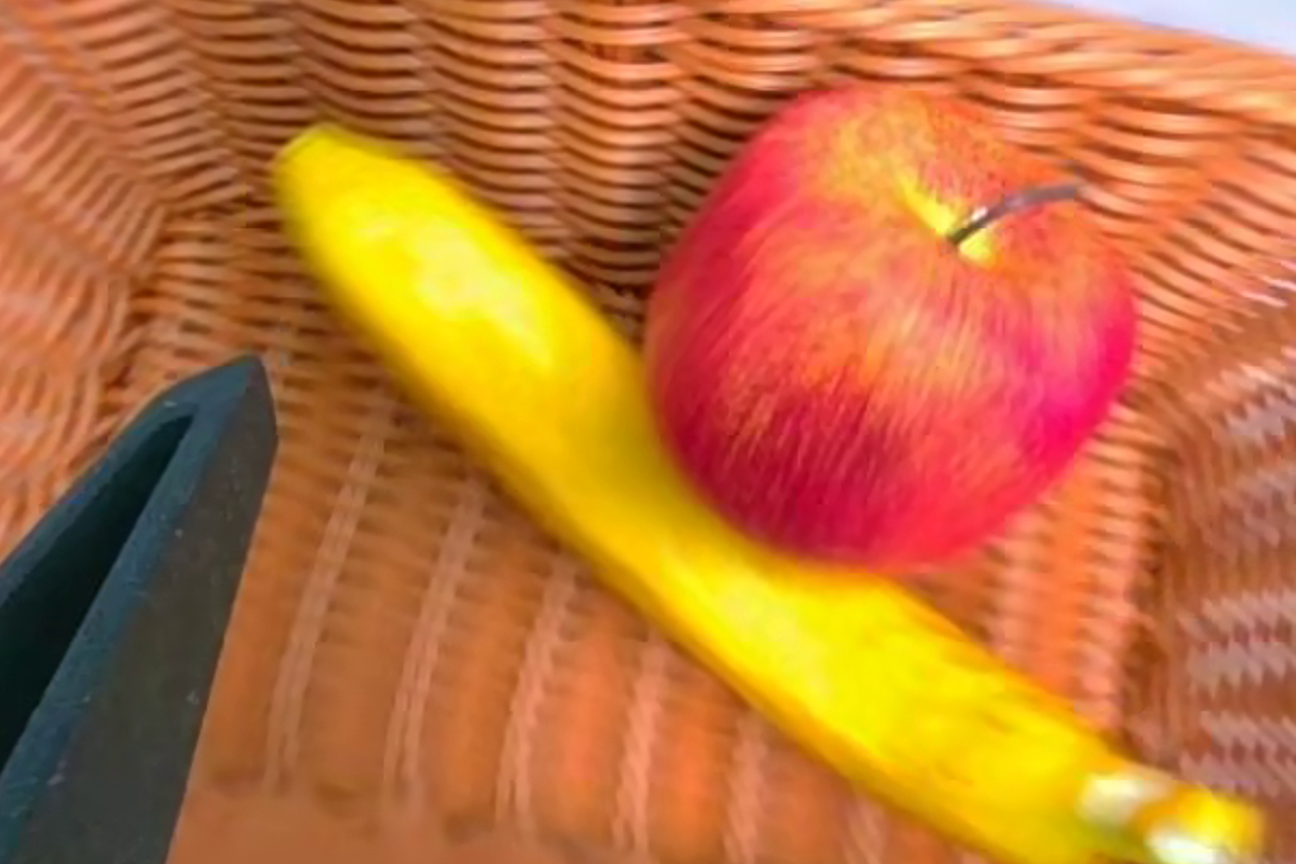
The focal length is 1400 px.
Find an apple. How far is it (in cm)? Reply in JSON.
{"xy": [893, 315], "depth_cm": 22.3}
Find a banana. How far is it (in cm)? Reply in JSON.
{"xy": [846, 660], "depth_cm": 25.5}
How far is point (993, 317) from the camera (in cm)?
22.6
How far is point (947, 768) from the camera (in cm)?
24.9
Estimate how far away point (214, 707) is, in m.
0.284
